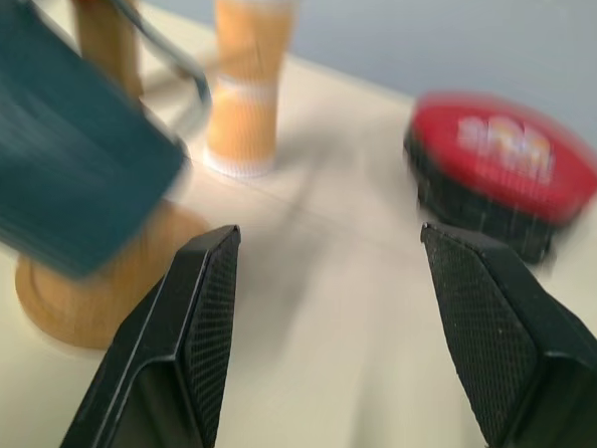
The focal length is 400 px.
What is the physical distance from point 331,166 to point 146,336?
0.38 meters

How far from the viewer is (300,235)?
330 millimetres

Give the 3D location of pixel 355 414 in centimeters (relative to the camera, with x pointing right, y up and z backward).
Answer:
(3.1, -10.4, -21.7)

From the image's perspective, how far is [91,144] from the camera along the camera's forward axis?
0.13 metres

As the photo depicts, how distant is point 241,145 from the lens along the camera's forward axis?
35.3 centimetres

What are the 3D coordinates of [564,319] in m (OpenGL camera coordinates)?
(0.042, -0.015, -0.062)

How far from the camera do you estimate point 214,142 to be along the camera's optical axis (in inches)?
13.89

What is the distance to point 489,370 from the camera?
0.229 ft

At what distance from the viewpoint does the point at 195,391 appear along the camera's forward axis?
0.06 m

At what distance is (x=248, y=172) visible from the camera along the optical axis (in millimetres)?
373

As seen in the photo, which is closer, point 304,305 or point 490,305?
point 490,305

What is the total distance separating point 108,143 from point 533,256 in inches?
14.15

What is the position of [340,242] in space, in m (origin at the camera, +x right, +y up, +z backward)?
(0.035, -0.015, -0.332)

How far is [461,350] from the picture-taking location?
81 millimetres

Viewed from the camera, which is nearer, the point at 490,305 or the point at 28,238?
the point at 490,305

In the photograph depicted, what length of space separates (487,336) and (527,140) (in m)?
0.41

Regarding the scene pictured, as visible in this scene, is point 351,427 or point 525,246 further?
point 525,246

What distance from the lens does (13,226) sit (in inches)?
5.02

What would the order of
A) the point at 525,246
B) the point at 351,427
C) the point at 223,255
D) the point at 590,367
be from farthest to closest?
the point at 525,246 > the point at 351,427 > the point at 223,255 > the point at 590,367

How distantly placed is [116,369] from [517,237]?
36.7 cm

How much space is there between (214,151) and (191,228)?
0.302 ft

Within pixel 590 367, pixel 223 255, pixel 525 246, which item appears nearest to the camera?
pixel 590 367

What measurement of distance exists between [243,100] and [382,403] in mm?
244
